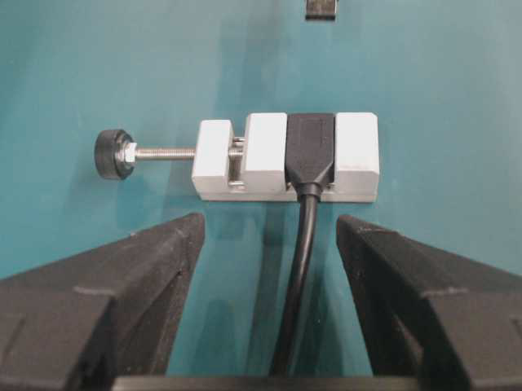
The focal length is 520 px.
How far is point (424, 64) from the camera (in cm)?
21.1
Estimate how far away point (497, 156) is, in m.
0.18
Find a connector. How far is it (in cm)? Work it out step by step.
Pixel: (311, 132)
Endpoints: (285, 156), (334, 157)
Apparent size = √((334 - 285)² + (157 - 156)²) = 49 px
Physical size ≈ 1.5 cm
Depth = focal length × physical size / apparent size = 520 × 1.5 / 49 = 15.9 cm
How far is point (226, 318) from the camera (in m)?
0.17
